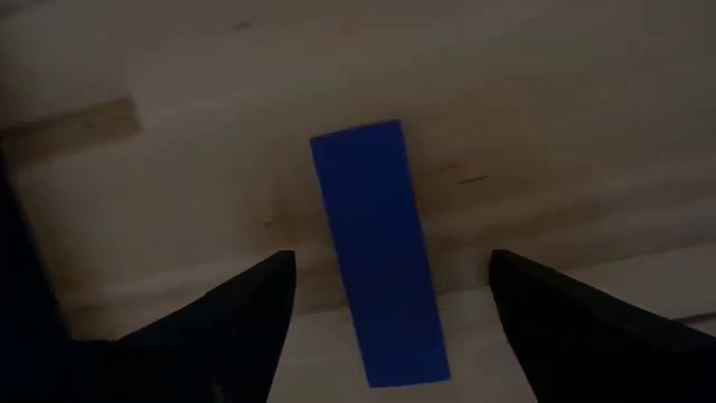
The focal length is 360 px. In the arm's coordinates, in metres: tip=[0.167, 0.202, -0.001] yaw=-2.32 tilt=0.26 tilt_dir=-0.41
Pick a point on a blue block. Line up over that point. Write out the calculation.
Blue block: pixel (378, 252)
Spot straight below the gripper: (394, 268)
Offset right in the image ≈ -0.005 m
Offset up in the image ≈ 0.005 m
Image right, in the arm's axes = (cos(yaw), sin(yaw)) = (cos(-2.32), sin(-2.32)) = (-0.681, -0.732)
Image up, in the arm's axes = (-sin(yaw), cos(yaw)) = (0.732, -0.681)
Move = offset right × image right + offset up × image up = -0.005 × (-0.681, -0.732) + 0.005 × (0.732, -0.681) = (0.007, 0.000) m
Goal = tip + move = (0.167, 0.202) + (0.007, 0.000) = (0.174, 0.202) m
Length of the move = √(0.007² + 0.000²) = 0.007 m
Already lined up (within 0.02 m)? 0.007 < 0.02, so yes
